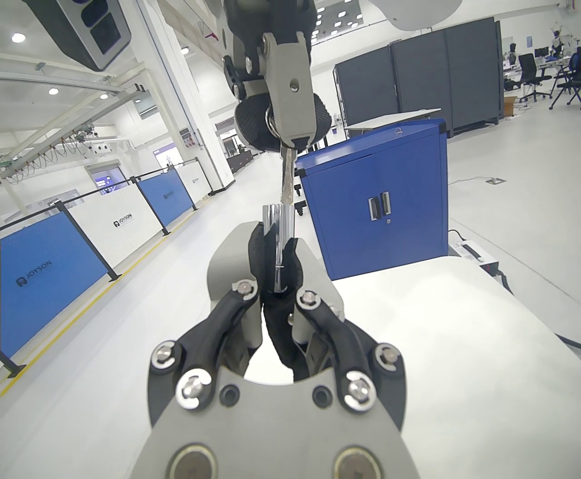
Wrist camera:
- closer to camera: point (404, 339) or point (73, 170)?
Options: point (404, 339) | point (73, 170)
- point (404, 339)
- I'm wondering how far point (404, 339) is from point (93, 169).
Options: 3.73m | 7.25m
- 7.25m
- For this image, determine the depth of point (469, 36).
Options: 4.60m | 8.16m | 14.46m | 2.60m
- 2.60m
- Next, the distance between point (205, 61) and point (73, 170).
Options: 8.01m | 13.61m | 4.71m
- 4.71m
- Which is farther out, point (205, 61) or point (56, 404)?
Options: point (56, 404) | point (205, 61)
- point (205, 61)
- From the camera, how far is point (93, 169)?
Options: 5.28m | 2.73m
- 5.28m
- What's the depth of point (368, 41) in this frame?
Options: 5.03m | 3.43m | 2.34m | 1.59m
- 5.03m
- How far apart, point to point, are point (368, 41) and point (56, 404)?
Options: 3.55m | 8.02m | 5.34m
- 8.02m
